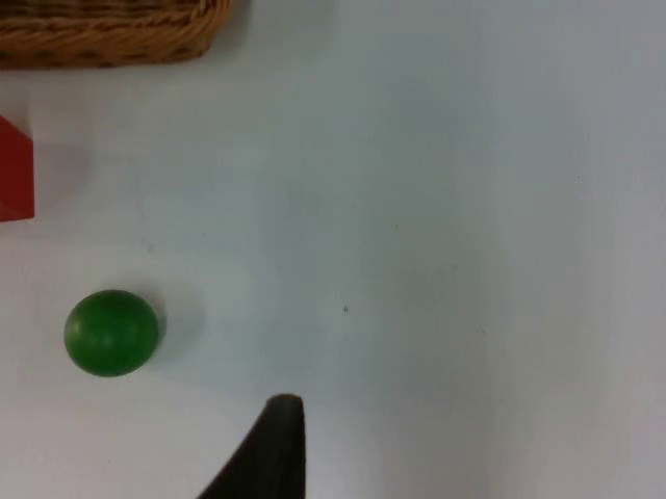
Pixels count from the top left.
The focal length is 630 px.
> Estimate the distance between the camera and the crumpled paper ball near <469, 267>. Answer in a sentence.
This image doesn't seem to have a crumpled paper ball in it.
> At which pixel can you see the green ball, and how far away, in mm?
<110, 331>, 312 millimetres
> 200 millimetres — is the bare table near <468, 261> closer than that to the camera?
No
